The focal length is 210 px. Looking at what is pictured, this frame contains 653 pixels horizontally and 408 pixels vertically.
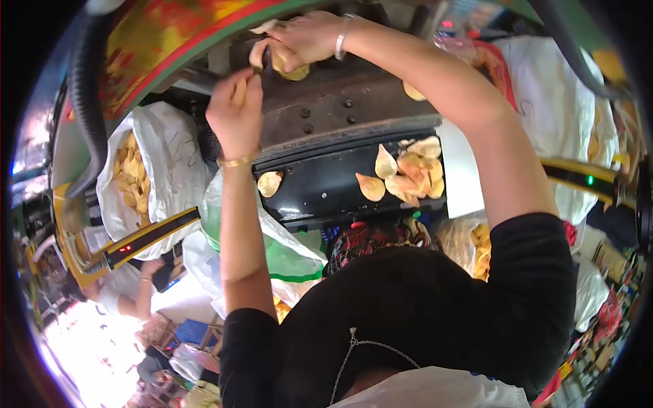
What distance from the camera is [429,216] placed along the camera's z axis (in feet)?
2.900

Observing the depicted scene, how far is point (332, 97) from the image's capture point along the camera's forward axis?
1.149 feet

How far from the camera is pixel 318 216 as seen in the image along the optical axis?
0.571 metres

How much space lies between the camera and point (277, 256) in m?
0.695

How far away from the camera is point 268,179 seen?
550mm

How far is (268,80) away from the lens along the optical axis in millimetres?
282

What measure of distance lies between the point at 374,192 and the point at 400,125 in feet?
0.598

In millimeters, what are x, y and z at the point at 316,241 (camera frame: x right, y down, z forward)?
(-58, 119, 752)

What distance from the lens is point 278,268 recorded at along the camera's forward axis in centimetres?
66.6

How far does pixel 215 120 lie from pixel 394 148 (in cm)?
41.4

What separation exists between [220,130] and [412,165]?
409 mm

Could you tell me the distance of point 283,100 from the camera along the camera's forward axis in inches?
12.92

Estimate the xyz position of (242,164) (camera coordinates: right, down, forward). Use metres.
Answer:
(-0.119, -0.058, 0.257)

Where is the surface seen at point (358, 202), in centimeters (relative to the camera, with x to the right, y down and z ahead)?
(6.9, -1.4, 54.3)

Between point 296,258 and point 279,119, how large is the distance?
0.510m

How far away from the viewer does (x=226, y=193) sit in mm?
261

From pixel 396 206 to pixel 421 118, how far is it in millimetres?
237
